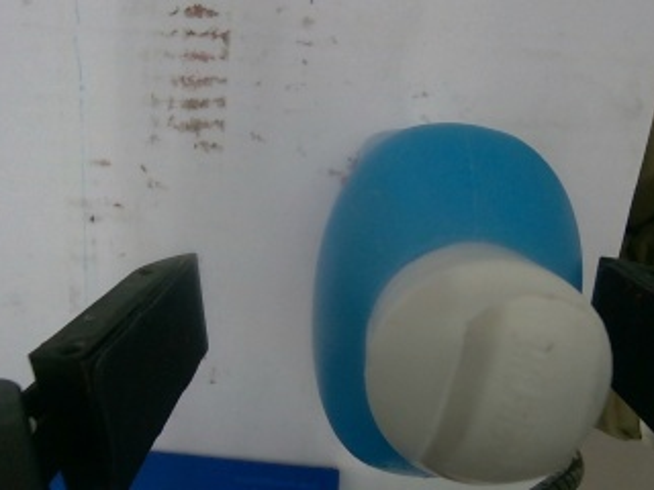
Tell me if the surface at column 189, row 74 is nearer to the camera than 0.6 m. Yes
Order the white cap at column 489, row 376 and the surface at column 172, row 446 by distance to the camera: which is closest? The white cap at column 489, row 376
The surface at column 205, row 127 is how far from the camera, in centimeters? 23.4 cm
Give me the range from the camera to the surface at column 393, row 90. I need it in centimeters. 22.4 cm
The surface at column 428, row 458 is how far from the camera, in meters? 0.057 m
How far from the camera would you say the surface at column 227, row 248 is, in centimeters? 24.7 cm
